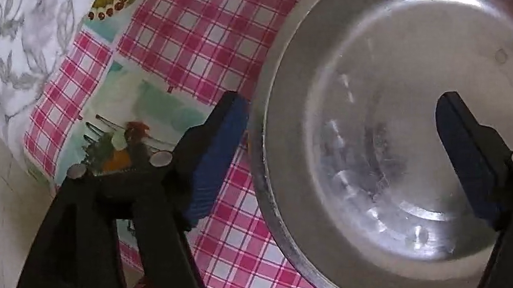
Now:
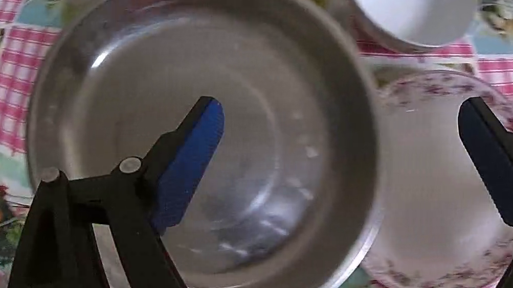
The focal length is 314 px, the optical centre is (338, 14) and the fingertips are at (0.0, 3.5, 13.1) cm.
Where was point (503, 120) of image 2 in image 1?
out of view
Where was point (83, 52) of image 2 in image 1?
[350, 0]
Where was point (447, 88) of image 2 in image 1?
out of view
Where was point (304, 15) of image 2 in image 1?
out of view
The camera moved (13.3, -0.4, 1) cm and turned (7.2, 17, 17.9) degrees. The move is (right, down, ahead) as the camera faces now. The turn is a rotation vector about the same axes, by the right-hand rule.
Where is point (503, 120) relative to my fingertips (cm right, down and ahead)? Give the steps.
Match in image 1: out of view, so can't triangulate
Estimated depth ≈ 23.5 cm
Right of the camera ≈ 14.3 cm
Down from the camera ≈ 9.2 cm
From the fingertips = (right, down, depth) - fingertips = (14.3, 9.2, 23.5) - (0.0, 3.5, 13.1) = (14.3, 5.7, 10.4) cm
Between the fingers? no
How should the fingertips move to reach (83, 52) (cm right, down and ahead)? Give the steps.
Match in image 1: (350, 0)
Lens distortion: too large to triangulate
Estimated depth ≈ 16.2 cm
Right of the camera ≈ -17.6 cm
Down from the camera ≈ 2.6 cm
From the fingertips = (right, down, depth) - fingertips = (-17.6, 2.6, 16.2) - (0.0, 3.5, 13.1) = (-17.6, -0.9, 3.1) cm
Between the fingers? no
